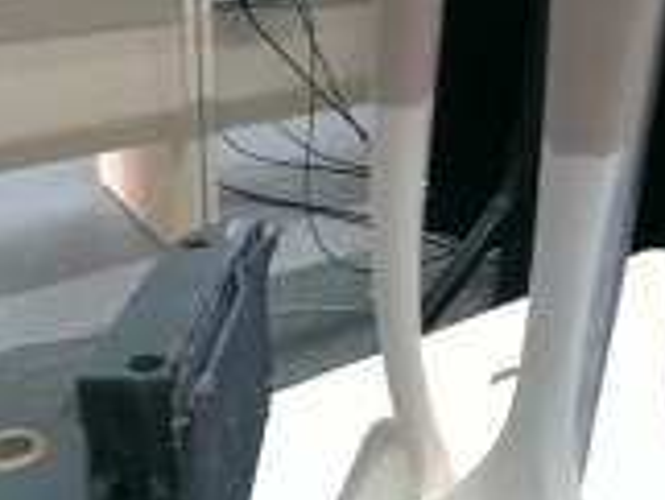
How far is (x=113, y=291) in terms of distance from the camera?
1.918 m

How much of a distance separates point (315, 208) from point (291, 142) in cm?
28.5

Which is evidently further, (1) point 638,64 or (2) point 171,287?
(1) point 638,64

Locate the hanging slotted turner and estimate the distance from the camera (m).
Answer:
(551, 345), 0.179 m

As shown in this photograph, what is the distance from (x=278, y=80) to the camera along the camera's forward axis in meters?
1.844

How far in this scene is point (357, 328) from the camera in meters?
1.807

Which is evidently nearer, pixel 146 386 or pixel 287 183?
pixel 146 386

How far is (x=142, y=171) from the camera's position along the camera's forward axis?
2093 millimetres

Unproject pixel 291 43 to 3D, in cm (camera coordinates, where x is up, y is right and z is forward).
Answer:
(41.7, -8.0, 181.0)

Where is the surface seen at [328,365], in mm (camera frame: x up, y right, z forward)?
(-215, -4, 1693)

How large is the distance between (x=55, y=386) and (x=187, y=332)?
1629 mm

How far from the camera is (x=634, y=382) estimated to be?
55.6 centimetres

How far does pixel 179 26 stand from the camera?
1688mm

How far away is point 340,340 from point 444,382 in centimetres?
118.6

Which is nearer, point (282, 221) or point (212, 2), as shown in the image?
point (212, 2)

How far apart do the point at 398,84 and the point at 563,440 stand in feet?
0.282

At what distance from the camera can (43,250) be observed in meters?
2.061

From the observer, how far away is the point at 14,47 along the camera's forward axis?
5.076 feet
